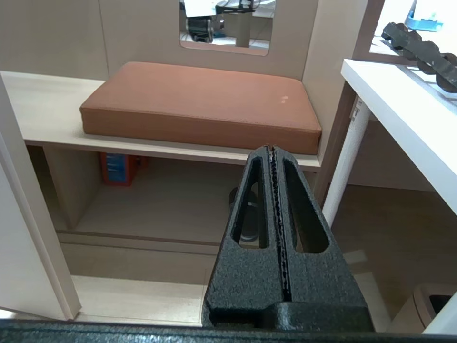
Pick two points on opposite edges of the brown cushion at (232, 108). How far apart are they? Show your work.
Physical size ~ 66.0 cm
Endpoints: (91, 95), (315, 116)
Size in pixels = sqrt((315 - 91)**2 + (116 - 95)**2) = 225 px
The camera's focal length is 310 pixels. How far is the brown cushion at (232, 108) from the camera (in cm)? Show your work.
Distance = focal length * physical size / size in pixels = 310 * 66.0 / 225 = 90.9 cm
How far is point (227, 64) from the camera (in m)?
1.174
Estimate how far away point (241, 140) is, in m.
0.877
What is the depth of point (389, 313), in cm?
96.5
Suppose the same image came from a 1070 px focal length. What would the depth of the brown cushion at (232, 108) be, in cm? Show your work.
Distance = focal length * physical size / size in pixels = 1070 * 66.0 / 225 = 313.9 cm
